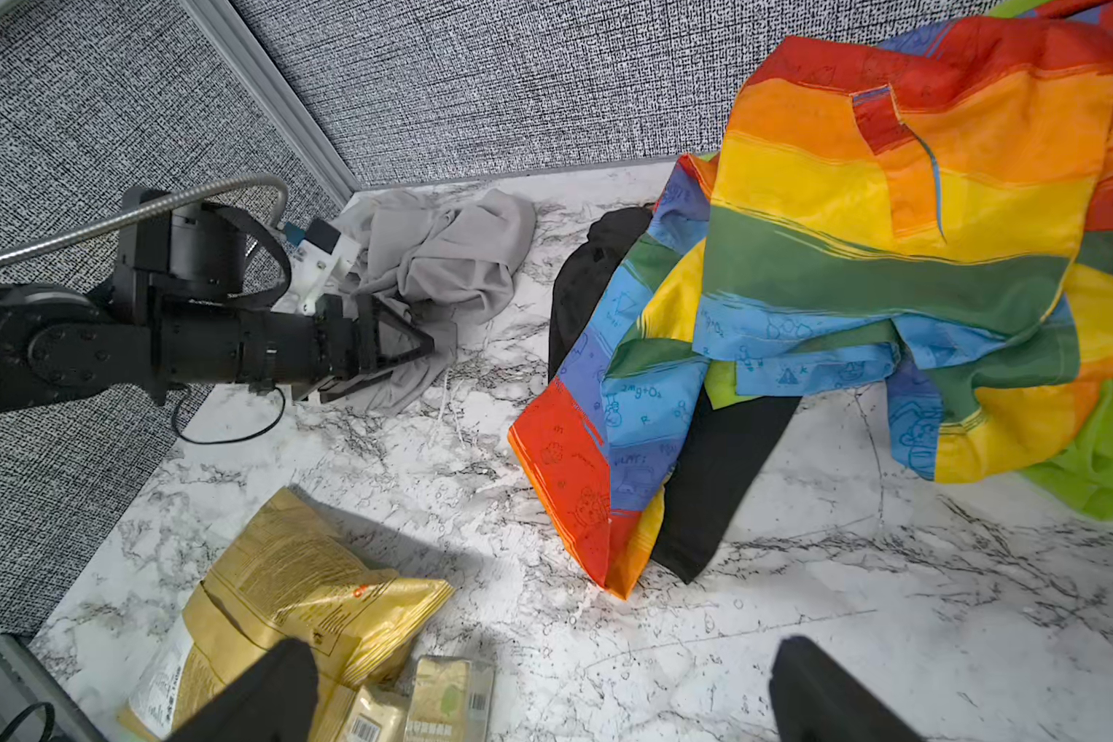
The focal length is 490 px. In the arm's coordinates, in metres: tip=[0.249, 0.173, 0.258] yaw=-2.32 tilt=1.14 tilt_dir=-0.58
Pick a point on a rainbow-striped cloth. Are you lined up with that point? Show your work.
Rainbow-striped cloth: pixel (942, 194)
Where the gripper would land if lowered vertically: (694, 740)
Error right in the picture ≈ 0.202 m
Error up in the picture ≈ 0.238 m
Picture right, in the arm's axes = (cos(yaw), sin(yaw)) = (cos(-2.32), sin(-2.32)) = (-0.681, -0.732)
Picture up, in the arm's axes = (-sin(yaw), cos(yaw)) = (0.732, -0.681)
Move = error right × picture right + error up × picture up = 0.202 × (-0.681, -0.732) + 0.238 × (0.732, -0.681) = (0.037, -0.310) m
Target = tip + move = (0.249, 0.173) + (0.037, -0.310) = (0.286, -0.137) m
Length of the move = √(0.037² + (-0.310)²) = 0.312 m
Lined up (within 0.02 m)? 0.312 ≥ 0.02, so no
